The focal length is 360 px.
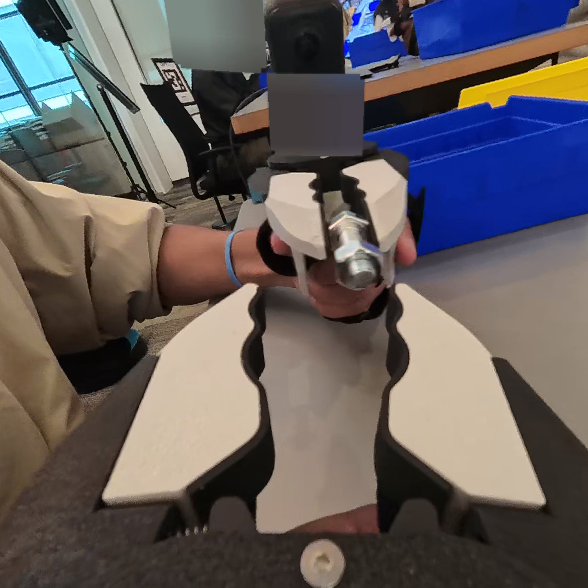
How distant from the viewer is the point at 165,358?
0.093 meters

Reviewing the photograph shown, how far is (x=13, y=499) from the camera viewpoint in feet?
0.921

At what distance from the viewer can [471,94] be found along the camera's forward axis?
63.7 centimetres

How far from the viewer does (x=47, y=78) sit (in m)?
4.235

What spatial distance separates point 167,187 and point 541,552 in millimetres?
5403

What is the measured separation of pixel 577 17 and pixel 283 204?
1.225 m

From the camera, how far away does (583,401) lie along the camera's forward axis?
0.646ft

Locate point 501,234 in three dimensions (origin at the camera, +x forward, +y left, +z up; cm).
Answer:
(38.4, -23.5, 6.5)

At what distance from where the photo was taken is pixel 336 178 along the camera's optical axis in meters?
0.230

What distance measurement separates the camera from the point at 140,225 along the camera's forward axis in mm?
425

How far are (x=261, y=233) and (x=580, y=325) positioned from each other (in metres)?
0.241

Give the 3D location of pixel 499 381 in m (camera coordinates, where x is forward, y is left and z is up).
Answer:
(0.079, -0.049, -0.021)

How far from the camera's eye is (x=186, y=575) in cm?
4.7

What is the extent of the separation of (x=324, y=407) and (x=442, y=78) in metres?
0.708

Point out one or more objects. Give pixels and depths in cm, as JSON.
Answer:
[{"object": "nut", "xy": [351, 254], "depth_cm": 12.7}]
